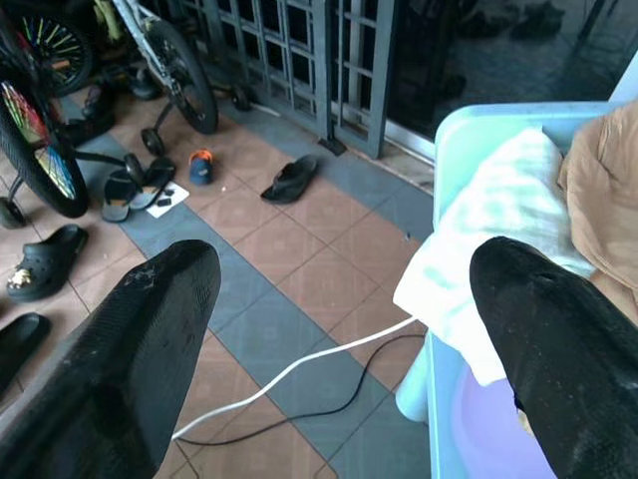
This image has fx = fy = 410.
Estimate how far from the lens the spot at pixel (435, 363) is.
Answer:
53.4 cm
How much distance separates the camera from the spot at pixel (180, 170)?
Answer:
124.8 cm
Next: the spot at pixel (369, 89) or the spot at pixel (597, 179), which is closer to the camera?
Answer:
The spot at pixel (597, 179)
Estimate depth: the spot at pixel (188, 196).
Answer:
117.9 cm
What's the depth of the spot at pixel (45, 44) in this frame?
Answer:
136.6 cm
what depth is the spot at pixel (262, 277) at
Answer:
100.8 cm
